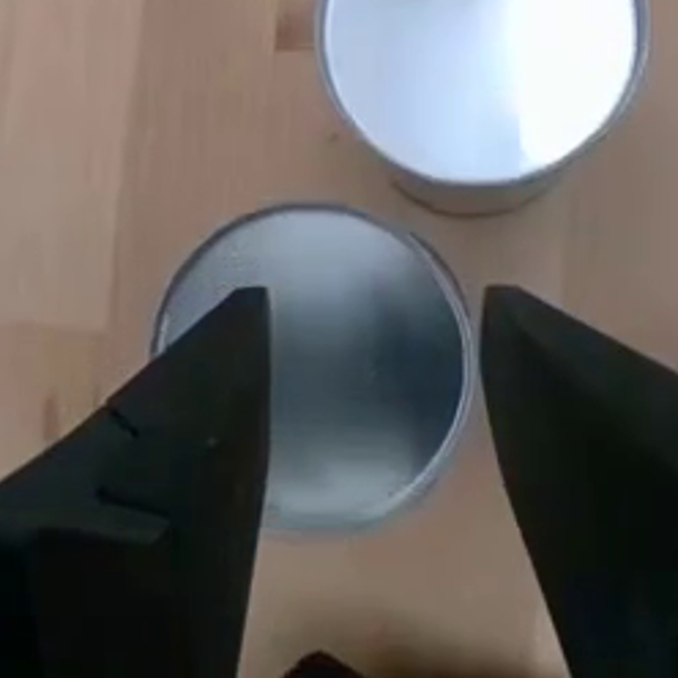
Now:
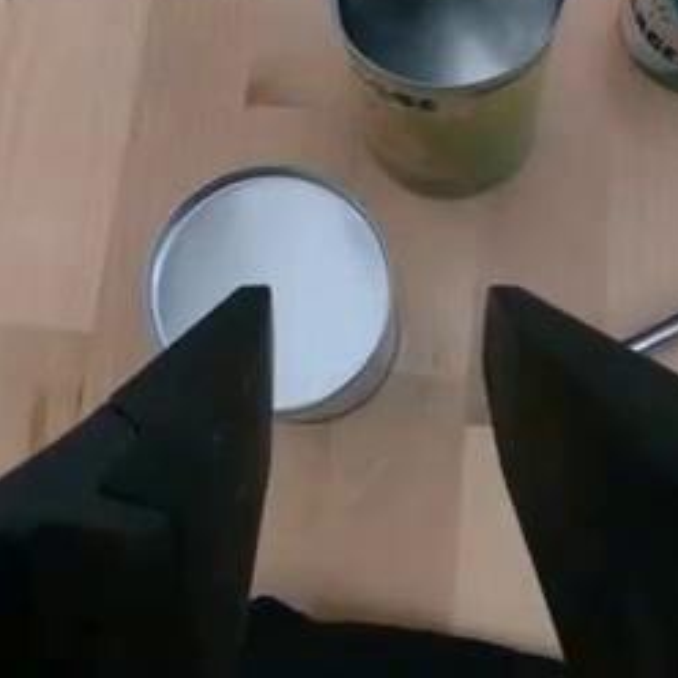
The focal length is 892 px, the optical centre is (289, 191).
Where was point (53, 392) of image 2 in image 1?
[64, 396]
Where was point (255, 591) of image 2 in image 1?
[303, 628]
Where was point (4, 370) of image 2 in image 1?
[7, 373]
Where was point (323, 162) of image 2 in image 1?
hidden
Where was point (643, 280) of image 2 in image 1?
out of view
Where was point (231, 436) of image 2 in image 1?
on the gripper
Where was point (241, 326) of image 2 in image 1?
on the gripper
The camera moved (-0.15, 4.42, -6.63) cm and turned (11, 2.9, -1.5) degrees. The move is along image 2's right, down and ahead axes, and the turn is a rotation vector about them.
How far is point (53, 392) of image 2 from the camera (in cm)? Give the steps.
Match in image 1: (64, 396)
Lens distortion: small
Without the rotation = (64, 396) rotated by (-11, -2.9, 1.5) degrees = (-10, 585)
Shift in y = 585 − 392 = 193 px
Pixels from centre = 585 − 191 = 394 px
Depth = (focal length × move down − pixels from centre × move ahead) ÷ shift = (892 × 4.42 − 394 × (-6.63)) ÷ 193 = (3942.64 − (-2612.22)) ÷ 193 = 6554.86 ÷ 193 = 34.0 cm
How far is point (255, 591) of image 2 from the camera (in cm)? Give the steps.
Match in image 1: (303, 628)
Lens distortion: small
Without the rotation = (303, 628) rotated by (-11, -2.9, 1.5) degrees = (241, 866)
Shift in y = 866 − 591 = 275 px
Pixels from centre = 866 − 191 = 675 px
Depth = (focal length × move down − pixels from centre × move ahead) ÷ shift = (892 × 4.42 − 675 × (-6.63)) ÷ 275 = (3942.64 − (-4475.25)) ÷ 275 = 8417.89 ÷ 275 = 30.6 cm
